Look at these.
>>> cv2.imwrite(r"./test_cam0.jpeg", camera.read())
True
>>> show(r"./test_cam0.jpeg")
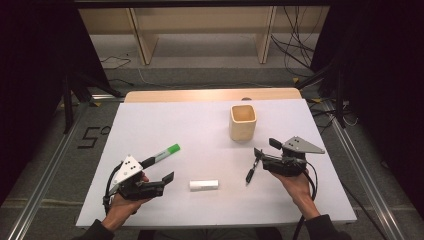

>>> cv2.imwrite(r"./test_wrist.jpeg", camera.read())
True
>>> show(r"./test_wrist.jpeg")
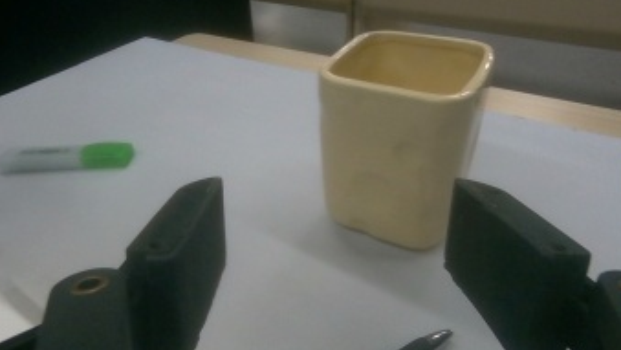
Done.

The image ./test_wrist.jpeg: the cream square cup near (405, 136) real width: 8.4 cm.
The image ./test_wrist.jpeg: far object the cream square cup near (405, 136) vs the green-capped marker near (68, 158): The green-capped marker.
